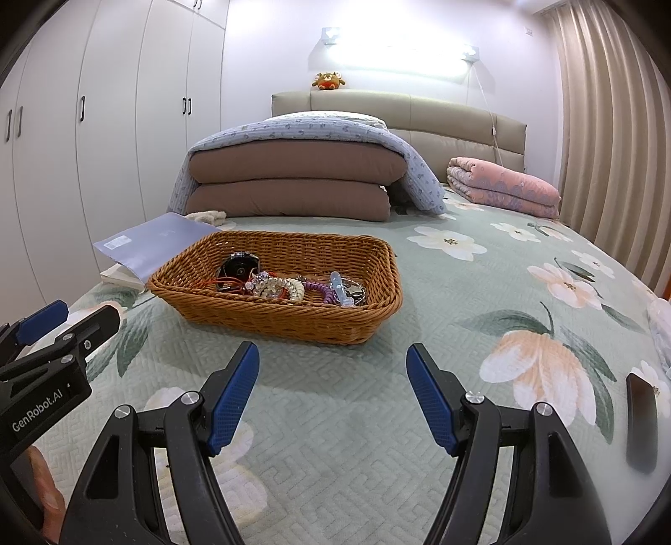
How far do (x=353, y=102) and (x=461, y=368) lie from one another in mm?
1698

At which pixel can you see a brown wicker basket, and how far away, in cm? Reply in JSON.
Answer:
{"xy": [289, 323], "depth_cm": 24.1}

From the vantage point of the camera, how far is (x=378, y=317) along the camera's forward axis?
0.696 feet

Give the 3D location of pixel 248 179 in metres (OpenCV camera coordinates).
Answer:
(-0.236, -0.277, 0.651)

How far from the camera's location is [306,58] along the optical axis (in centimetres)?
137.8

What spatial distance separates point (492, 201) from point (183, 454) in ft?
4.46

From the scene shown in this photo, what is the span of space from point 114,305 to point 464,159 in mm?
1531

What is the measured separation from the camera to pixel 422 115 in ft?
4.49

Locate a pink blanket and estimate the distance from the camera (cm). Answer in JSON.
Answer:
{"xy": [503, 187], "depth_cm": 100.1}

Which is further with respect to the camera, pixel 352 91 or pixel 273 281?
pixel 352 91

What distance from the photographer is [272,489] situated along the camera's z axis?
129mm

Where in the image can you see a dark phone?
(642,419)

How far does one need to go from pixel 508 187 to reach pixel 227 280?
128.5cm

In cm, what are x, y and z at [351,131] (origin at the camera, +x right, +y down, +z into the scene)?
(4.5, -38.6, 59.3)

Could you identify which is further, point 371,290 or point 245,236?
point 245,236

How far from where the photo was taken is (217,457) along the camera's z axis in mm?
144

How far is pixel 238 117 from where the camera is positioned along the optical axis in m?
1.64

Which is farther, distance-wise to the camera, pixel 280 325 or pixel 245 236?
pixel 245 236

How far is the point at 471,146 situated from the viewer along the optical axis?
4.603ft

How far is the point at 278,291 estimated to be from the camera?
285 millimetres
